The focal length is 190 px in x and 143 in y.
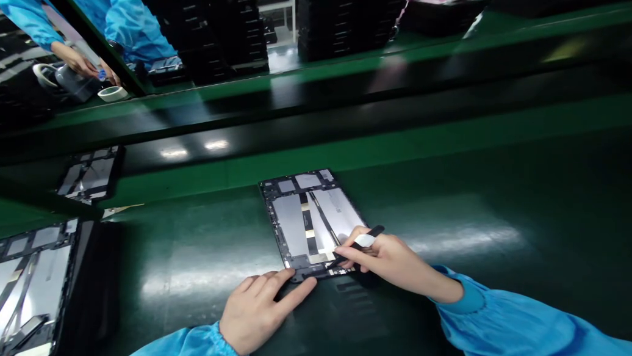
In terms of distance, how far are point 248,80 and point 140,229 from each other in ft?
2.704

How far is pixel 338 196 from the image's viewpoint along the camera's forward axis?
0.381 m

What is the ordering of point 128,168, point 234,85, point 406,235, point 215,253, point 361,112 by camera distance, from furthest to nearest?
1. point 361,112
2. point 234,85
3. point 128,168
4. point 406,235
5. point 215,253

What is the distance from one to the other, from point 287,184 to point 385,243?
0.208m

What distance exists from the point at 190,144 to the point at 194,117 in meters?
0.351

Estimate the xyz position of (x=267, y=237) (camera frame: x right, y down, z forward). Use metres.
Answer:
(-0.087, 0.143, 0.334)

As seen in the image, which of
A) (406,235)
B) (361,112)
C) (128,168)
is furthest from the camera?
(361,112)

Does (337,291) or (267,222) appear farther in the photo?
(267,222)

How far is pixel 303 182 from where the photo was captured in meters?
0.394

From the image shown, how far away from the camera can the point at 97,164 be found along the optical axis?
0.413 metres

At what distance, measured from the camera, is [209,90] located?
732mm

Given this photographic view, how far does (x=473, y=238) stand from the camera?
382 mm

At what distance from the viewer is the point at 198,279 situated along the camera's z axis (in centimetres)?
26.6

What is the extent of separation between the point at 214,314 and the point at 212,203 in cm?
24.7

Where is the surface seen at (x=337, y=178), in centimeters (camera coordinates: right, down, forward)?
(4.0, 0.2, 41.2)

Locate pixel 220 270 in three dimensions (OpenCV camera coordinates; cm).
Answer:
(-15.5, 20.6, 28.3)

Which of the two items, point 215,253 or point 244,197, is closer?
point 215,253

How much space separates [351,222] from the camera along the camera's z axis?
1.127 ft

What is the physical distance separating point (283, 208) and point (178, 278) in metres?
0.236

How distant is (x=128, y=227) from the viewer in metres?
0.308

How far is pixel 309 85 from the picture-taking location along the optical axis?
93.6cm

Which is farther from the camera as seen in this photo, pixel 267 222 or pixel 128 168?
pixel 128 168

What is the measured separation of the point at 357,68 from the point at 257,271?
1088 millimetres
